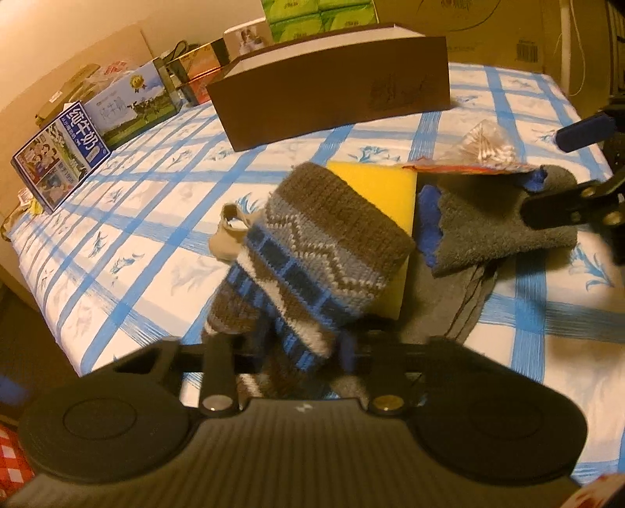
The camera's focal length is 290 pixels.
> Say whether the yellow sponge at column 379, row 188 is located less than 0.3 metres from the camera that shot this. True or false?
True.
> Does the patterned knit sock at column 313, row 266 appear closer to the camera than the spot at column 294, row 25 in this picture? True or false?
True.
> Need depth of the spot at column 450, row 336 from the camera. (Unit: m) Answer in a sentence.
The spot at column 450, row 336 sits about 0.159 metres away.
> distance the patterned knit sock at column 313, row 266 and the yellow sponge at column 379, row 188
(Unit: m) Answer in a sentence.
They're about 0.086 metres apart.
> What's the depth of the spot at column 184, row 181 in this frame (m)? Answer in a sentence.
It's roughly 0.410 metres from the lens.
> Guess how far the spot at column 452, row 290 is from the lens. (Unit: m) Tell me briefly.
0.172 metres or so.
> Q: distance between the spot at column 84, row 188 and the spot at column 452, row 290 (m)? Tell me briefly.
Approximately 0.851 metres.
